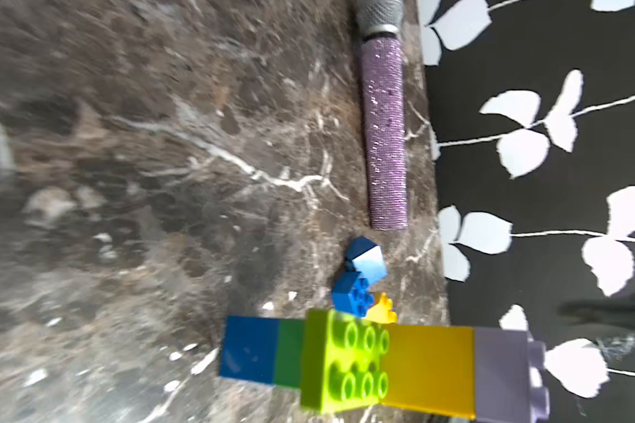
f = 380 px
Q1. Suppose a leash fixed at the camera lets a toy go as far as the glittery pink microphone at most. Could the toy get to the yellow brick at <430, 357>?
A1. yes

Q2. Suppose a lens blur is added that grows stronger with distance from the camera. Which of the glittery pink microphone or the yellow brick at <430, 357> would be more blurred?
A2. the glittery pink microphone

